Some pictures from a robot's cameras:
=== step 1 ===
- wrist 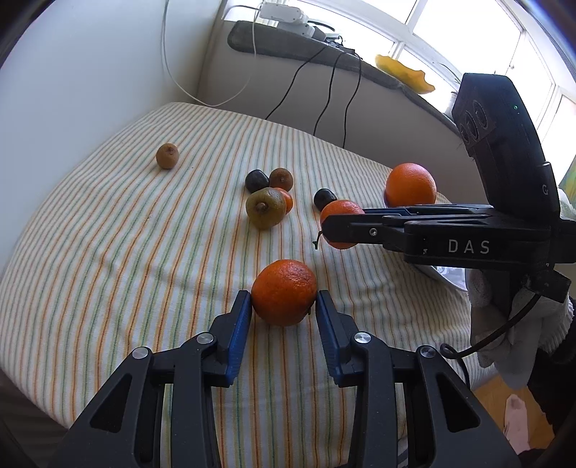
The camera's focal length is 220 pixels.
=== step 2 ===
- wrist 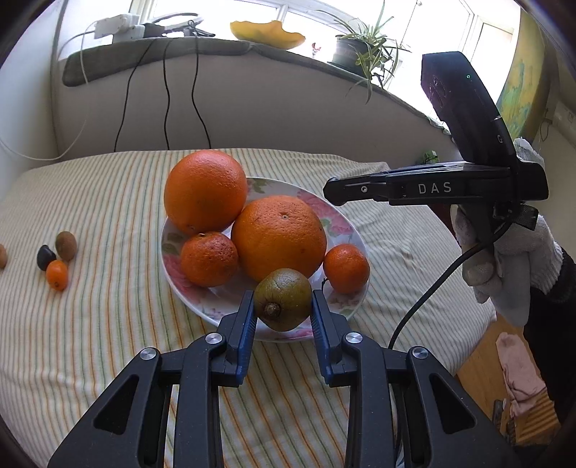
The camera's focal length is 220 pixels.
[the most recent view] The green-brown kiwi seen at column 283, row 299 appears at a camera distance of four inches.
